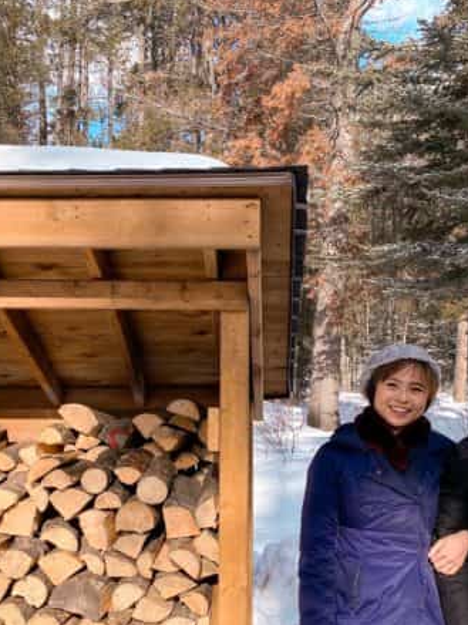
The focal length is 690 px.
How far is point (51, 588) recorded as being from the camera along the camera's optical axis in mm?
3116

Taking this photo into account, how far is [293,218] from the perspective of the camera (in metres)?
2.70

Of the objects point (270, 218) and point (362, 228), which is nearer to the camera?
point (270, 218)

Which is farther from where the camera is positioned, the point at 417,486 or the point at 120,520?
the point at 120,520

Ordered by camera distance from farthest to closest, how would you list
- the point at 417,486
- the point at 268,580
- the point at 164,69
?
1. the point at 164,69
2. the point at 268,580
3. the point at 417,486

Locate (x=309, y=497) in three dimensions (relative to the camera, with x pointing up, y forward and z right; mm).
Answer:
(-651, 2366, 264)

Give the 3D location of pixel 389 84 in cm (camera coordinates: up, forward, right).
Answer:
(292, 927, 200)

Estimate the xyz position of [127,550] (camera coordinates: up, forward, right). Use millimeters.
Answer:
(-1117, 3121, -501)

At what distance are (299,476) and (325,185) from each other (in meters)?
6.12

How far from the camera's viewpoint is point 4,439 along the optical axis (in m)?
3.75

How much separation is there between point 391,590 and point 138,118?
1418 cm

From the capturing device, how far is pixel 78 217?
260 centimetres

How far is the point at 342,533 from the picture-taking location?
2322 mm

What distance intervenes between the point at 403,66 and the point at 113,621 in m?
8.79

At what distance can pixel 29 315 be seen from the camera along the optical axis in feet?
11.1

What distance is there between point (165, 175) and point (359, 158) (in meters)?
8.20

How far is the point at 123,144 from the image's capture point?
1459 cm

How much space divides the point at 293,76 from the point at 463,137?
4194mm

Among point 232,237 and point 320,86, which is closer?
point 232,237

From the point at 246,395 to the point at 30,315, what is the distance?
1.20 m

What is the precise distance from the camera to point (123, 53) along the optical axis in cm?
1791

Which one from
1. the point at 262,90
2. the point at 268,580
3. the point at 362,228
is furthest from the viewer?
the point at 262,90

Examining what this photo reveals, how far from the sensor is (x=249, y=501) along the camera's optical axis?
10.4ft
